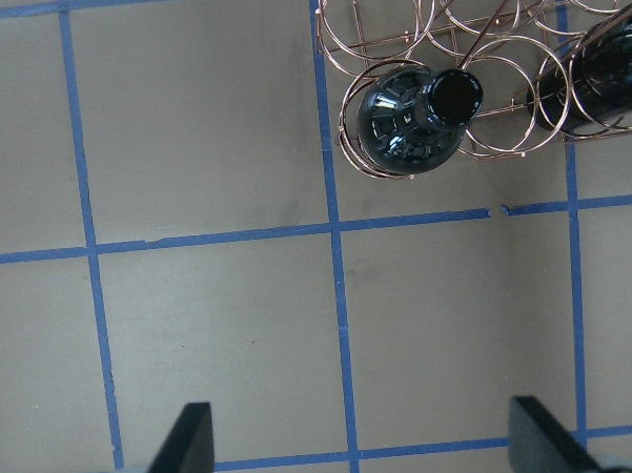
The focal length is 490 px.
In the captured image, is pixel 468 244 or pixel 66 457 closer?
pixel 468 244

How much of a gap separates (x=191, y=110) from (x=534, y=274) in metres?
0.38

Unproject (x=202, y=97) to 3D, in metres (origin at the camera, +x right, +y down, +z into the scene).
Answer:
(-0.111, -0.137, 0.477)

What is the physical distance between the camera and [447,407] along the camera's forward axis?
1.653 ft

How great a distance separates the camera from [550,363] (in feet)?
1.63

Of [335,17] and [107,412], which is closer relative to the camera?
[335,17]

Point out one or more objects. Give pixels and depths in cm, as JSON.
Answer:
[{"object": "basket", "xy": [403, 21], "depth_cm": 46.6}]

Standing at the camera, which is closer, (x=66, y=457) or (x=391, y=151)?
(x=391, y=151)

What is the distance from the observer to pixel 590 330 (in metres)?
0.49

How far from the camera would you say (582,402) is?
0.50 metres

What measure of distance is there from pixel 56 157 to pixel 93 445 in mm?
300

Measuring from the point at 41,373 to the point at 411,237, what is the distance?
40.6 cm

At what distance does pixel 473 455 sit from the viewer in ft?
1.67

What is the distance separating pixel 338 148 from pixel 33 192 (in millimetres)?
308

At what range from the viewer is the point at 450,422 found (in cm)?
50.5

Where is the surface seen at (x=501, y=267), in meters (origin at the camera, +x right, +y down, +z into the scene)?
(0.187, 0.031, 0.488)

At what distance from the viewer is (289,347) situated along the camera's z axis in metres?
0.50

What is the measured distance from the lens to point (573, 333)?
0.49 m
